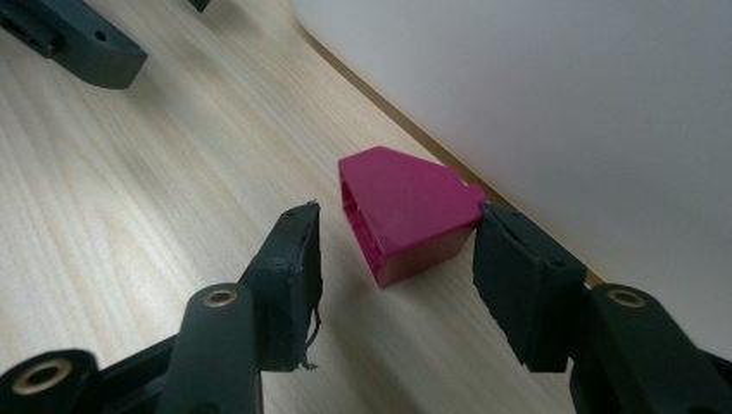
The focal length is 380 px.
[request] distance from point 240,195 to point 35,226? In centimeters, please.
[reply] approx. 7.1 cm
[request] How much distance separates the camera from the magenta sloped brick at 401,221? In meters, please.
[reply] approx. 0.082 m
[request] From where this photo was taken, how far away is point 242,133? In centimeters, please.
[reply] approx. 14.8 cm
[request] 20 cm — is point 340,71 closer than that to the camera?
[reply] yes
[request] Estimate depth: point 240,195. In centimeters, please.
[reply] approx. 13.6 cm
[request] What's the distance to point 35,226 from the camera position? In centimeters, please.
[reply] approx. 12.9 cm
